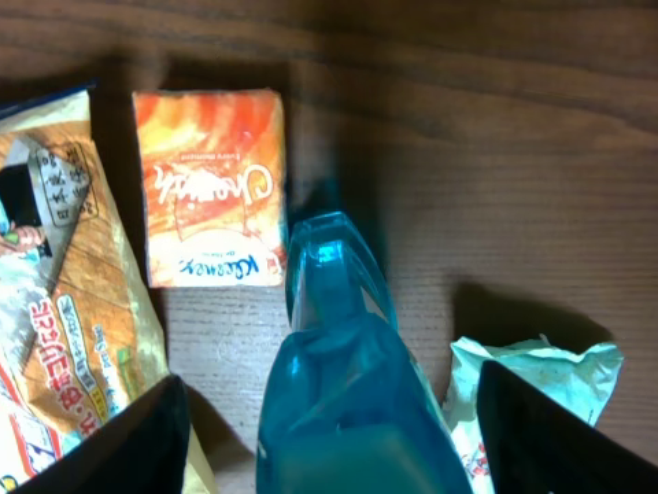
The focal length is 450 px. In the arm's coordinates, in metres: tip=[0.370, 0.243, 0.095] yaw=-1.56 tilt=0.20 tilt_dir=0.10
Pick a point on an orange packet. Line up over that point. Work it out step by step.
Orange packet: at (210, 132)
Spot straight below the gripper: (326, 270)
Error right in the image ≈ -0.040 m
Error up in the image ≈ 0.058 m
Image right, in the arm's axes = (cos(yaw), sin(yaw)) = (cos(-1.56), sin(-1.56)) = (0.011, -1.000)
Image up, in the arm's axes = (-sin(yaw), cos(yaw)) = (1.000, 0.011)
Move = error right × image right + error up × image up = -0.040 × (0.011, -1.000) + 0.058 × (1.000, 0.011) = (0.058, 0.041) m
New position = tip + move = (0.370, 0.243) + (0.058, 0.041) = (0.428, 0.284) m
Distance to move = √(0.058² + 0.041²) = 0.071 m
Lined up already (within 0.02 m)? 0.071 ≥ 0.02, so no
